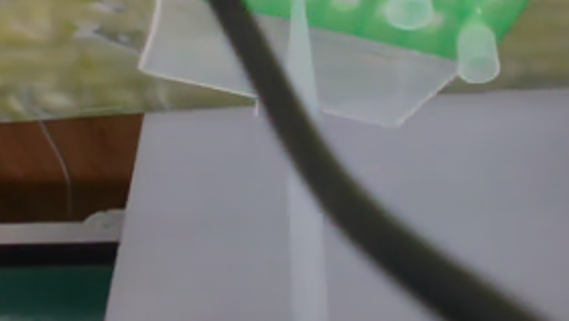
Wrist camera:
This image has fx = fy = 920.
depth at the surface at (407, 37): 332 mm.
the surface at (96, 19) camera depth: 517 mm.
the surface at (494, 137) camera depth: 698 mm.
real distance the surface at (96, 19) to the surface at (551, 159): 359 mm.
